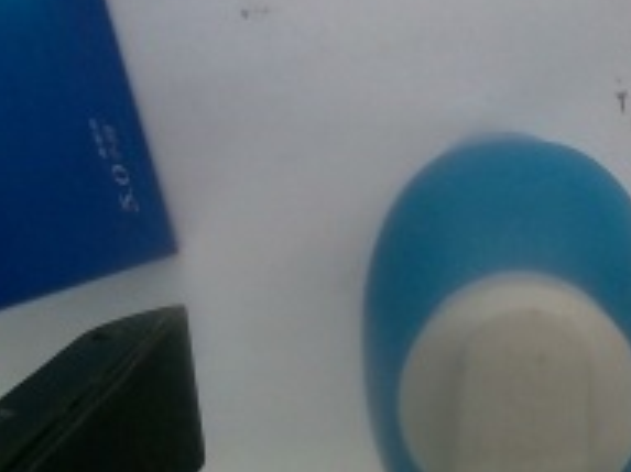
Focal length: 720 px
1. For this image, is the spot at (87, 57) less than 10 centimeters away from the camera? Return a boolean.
false
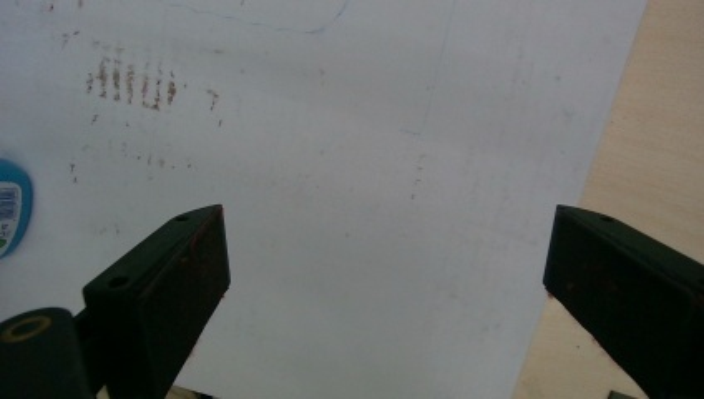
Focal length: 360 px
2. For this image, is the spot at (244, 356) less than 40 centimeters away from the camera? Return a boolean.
true
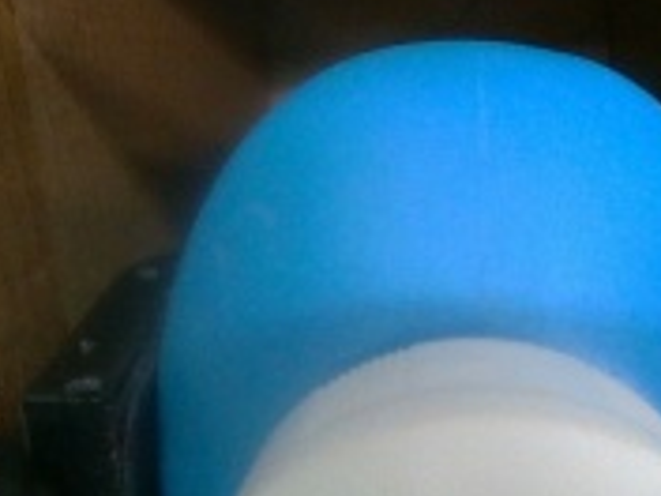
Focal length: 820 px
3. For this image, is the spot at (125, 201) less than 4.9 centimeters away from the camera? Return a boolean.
false
